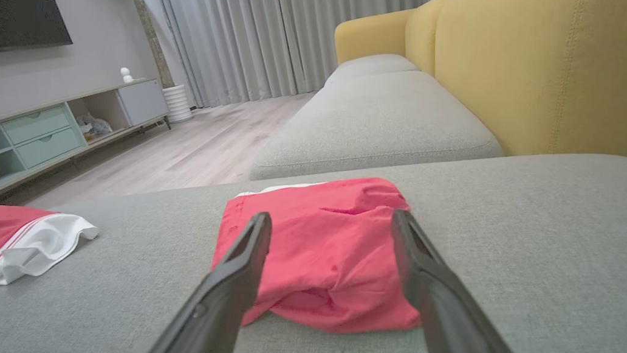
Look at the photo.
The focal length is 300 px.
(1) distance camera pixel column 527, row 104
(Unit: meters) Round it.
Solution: 0.56 m
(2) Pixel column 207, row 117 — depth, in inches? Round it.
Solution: 132 in
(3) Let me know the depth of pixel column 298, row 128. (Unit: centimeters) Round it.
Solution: 80 cm
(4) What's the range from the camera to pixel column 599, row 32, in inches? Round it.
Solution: 17 in
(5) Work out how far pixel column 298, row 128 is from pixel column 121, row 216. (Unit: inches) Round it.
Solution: 18 in
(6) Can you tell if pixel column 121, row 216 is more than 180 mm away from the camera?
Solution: yes
